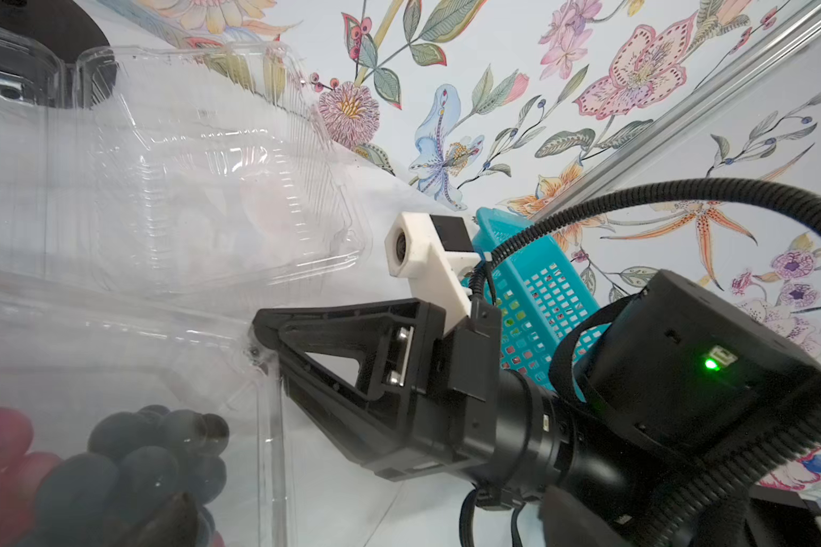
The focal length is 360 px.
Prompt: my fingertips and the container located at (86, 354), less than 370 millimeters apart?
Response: yes

